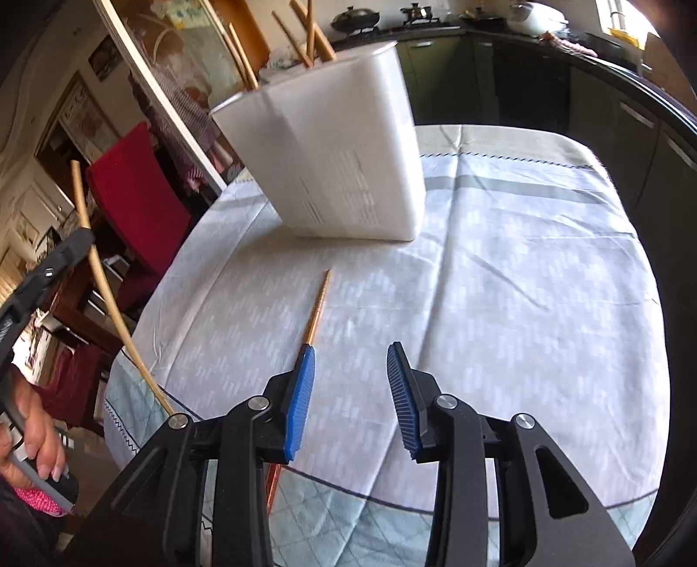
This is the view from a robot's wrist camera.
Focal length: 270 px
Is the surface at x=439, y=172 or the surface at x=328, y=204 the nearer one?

Looks like the surface at x=328, y=204.

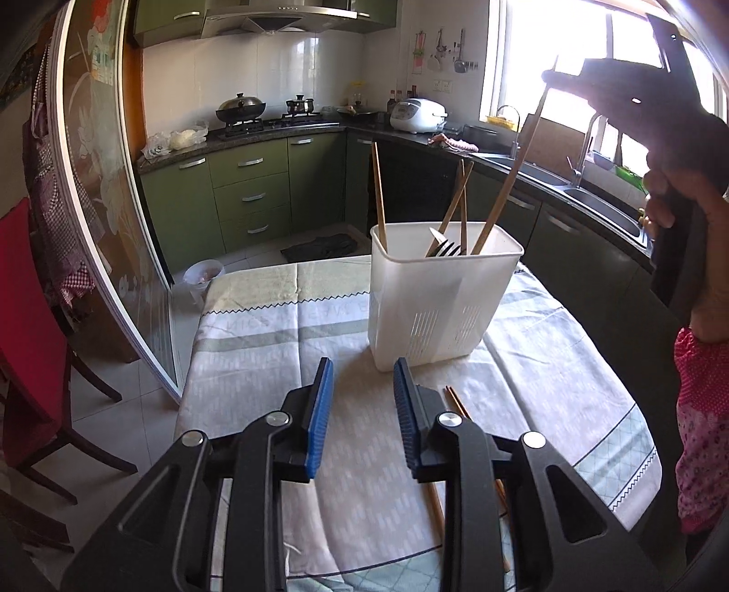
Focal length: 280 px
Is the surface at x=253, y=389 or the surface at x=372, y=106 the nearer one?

Looks like the surface at x=253, y=389.

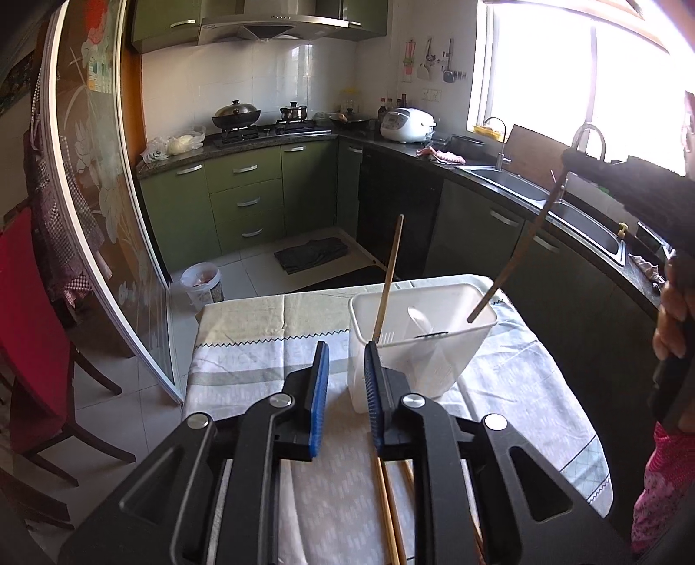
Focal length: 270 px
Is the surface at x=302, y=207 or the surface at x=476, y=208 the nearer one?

Looks like the surface at x=476, y=208.

